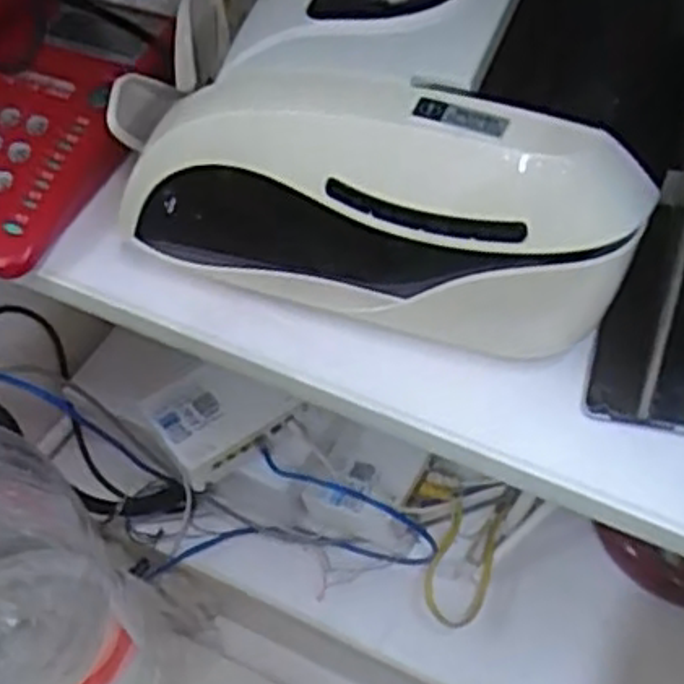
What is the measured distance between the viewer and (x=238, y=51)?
1.486 ft

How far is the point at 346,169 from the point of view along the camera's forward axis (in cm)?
41.6

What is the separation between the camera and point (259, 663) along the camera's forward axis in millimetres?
898

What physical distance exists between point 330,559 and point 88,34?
0.46 m

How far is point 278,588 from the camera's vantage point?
2.685ft

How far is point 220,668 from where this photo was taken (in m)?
0.91

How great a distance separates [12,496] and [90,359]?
176 millimetres

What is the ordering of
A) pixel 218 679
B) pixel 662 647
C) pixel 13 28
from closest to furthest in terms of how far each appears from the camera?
1. pixel 13 28
2. pixel 662 647
3. pixel 218 679

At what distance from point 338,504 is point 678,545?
40.0cm

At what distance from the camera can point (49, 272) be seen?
55.8 centimetres

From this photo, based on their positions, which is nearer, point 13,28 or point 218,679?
point 13,28

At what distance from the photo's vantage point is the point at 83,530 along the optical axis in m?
0.79

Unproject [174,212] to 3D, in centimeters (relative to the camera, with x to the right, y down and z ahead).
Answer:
(-10.1, -7.8, 58.3)

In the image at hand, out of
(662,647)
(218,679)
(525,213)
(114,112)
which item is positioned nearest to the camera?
(525,213)

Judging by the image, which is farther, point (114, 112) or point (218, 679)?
point (218, 679)

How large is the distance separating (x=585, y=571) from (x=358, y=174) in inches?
19.61

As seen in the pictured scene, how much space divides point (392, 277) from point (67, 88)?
249 millimetres

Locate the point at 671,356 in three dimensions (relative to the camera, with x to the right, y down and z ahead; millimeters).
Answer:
(154, 7, 447)

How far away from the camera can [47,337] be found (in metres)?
0.86

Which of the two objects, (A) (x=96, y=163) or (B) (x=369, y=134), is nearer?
(B) (x=369, y=134)

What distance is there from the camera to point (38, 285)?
56.9 cm

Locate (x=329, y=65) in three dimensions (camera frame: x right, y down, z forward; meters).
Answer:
(-0.006, -0.122, 0.435)

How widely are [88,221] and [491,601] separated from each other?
45.5 centimetres
